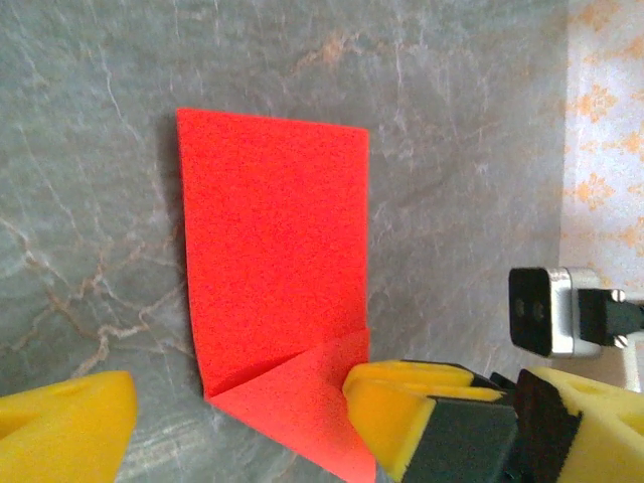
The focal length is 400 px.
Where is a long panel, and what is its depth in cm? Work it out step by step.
Location: (273, 231)
Endpoints: (272, 119), (279, 442)
Size in pixels = sqrt((279 - 272)^2 + (442 - 119)^2) = 323 px
Real size ≈ 13.0 cm
Depth = focal length * real size / size in pixels = 400 * 13.0 / 323 = 16.1 cm
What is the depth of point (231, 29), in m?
0.142
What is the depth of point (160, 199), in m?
0.124
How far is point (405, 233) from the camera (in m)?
0.241
